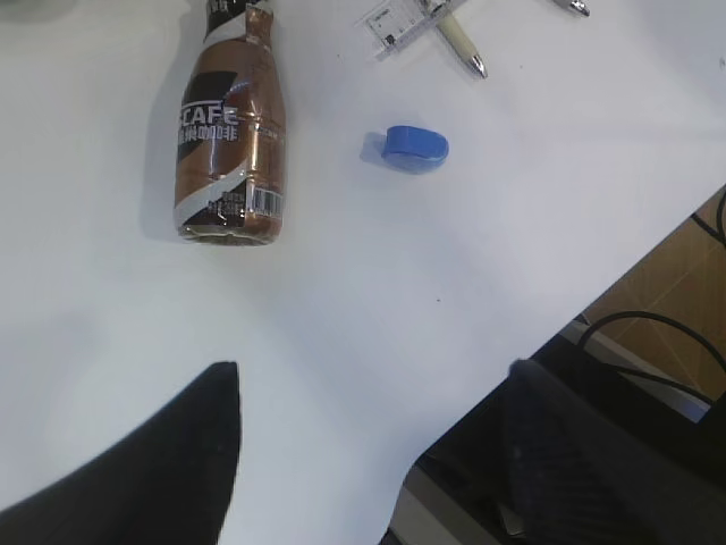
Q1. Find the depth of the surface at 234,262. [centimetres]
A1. 34.5 centimetres

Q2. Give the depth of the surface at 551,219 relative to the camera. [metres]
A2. 0.389 metres

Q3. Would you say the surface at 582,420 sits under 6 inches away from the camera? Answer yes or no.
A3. yes

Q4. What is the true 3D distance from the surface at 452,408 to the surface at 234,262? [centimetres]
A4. 16.9 centimetres

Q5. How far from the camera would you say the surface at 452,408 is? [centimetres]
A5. 36.6 centimetres

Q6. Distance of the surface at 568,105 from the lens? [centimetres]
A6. 39.7 centimetres

